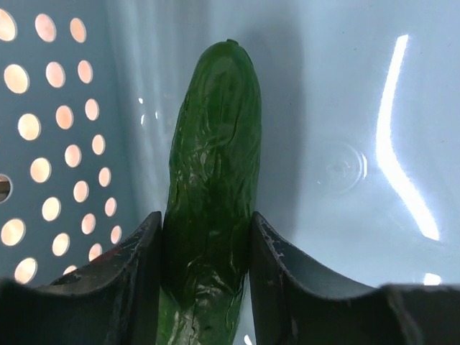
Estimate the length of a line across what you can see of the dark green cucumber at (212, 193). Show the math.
Actual size ≈ 3.3 cm
Edges: (169, 189), (255, 198)
Size in the image = √((255 - 169)² + (198 - 189)²) = 86 px
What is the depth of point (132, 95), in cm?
14.3
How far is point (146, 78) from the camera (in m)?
0.14
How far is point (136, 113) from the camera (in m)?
0.15
